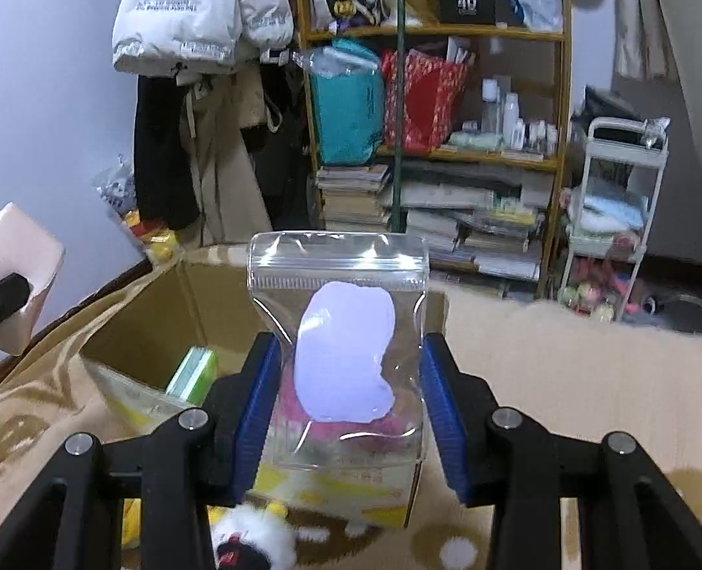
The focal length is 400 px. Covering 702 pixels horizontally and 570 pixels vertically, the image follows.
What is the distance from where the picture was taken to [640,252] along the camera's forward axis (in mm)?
716

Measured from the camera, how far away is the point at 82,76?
0.87 meters

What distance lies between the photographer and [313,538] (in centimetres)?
24.3

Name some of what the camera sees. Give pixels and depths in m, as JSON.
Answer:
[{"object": "pale green packet", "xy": [191, 372], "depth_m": 0.296}]

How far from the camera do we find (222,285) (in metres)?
0.34

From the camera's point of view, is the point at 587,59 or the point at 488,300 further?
the point at 587,59

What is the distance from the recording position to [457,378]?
0.322ft

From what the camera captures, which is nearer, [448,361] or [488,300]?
[448,361]

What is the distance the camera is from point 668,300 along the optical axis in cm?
94.2

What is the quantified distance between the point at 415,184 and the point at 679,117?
2.831 ft

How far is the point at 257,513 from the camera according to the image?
0.761 ft

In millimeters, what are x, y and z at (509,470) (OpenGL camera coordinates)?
(30, -37, -67)

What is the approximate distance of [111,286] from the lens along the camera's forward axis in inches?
46.50

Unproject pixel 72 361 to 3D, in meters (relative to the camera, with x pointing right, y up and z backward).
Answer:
(-0.341, -0.105, -0.397)

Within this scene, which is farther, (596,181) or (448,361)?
(596,181)

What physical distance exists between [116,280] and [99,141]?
1.562ft

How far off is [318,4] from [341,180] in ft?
1.59

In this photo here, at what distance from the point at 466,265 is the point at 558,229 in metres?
0.28
